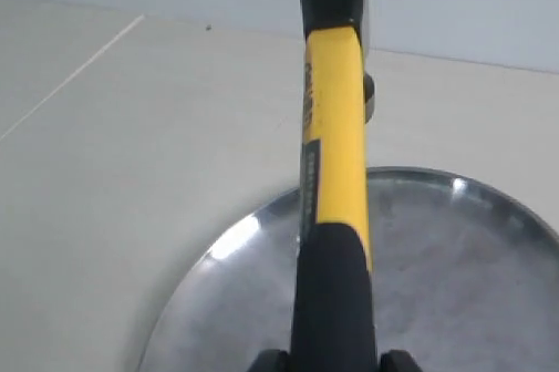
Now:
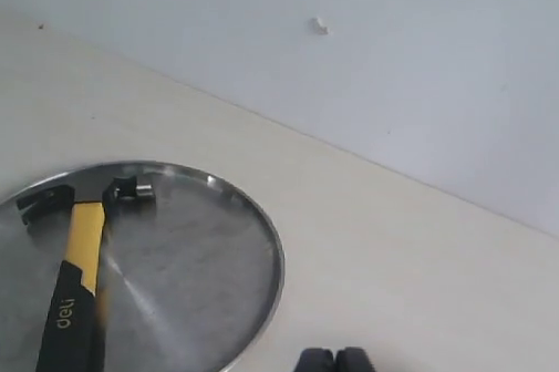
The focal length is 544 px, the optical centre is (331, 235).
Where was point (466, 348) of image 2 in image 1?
out of view
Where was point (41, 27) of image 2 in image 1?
[209, 27]
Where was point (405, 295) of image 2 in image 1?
out of view
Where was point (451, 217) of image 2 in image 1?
out of view
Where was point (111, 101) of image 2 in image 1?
[294, 95]
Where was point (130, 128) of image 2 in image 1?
hidden
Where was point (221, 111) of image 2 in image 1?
[430, 69]
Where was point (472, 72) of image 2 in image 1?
out of view
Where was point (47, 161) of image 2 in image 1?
[238, 192]
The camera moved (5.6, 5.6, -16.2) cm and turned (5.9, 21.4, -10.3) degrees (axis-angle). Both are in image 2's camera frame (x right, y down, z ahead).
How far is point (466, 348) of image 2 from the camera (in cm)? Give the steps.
In image 1: out of view, so can't triangulate
Depth by eye: about 45.2 cm
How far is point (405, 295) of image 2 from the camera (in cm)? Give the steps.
In image 1: out of view, so can't triangulate
Depth by eye: about 48.7 cm
